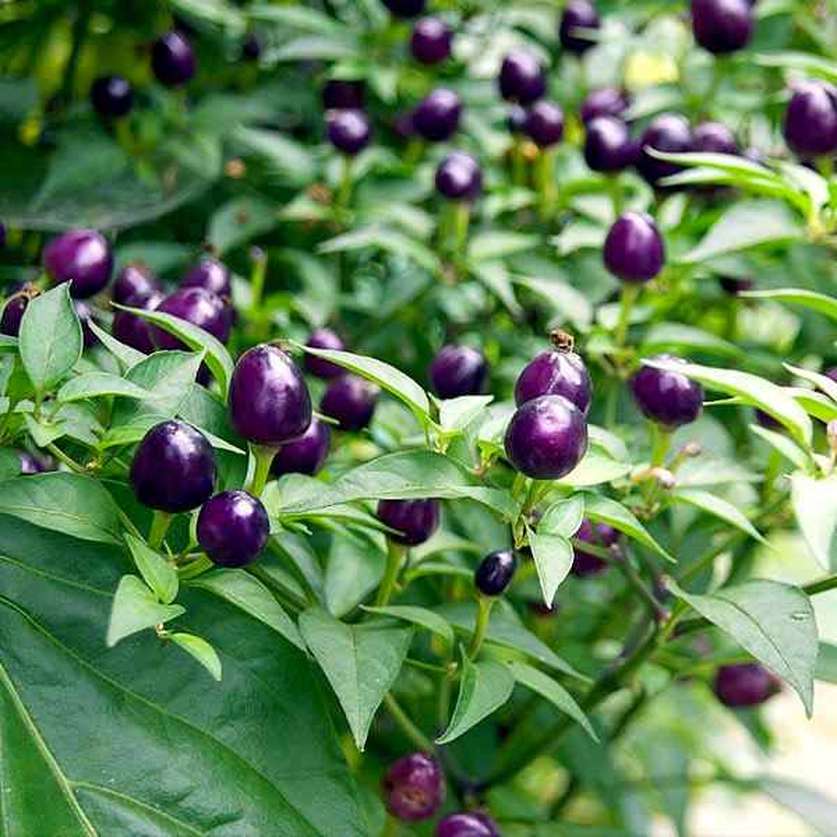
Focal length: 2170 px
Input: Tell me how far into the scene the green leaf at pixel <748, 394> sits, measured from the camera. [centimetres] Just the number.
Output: 40.9
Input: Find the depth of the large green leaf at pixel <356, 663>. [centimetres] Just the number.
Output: 41.4
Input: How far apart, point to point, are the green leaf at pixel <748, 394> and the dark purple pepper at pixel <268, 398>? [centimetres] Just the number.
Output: 9.1
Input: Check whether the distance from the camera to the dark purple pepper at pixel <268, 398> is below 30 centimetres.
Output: Nope
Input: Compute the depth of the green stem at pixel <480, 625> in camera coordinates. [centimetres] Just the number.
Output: 44.5
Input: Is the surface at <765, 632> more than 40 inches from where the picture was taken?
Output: Nope
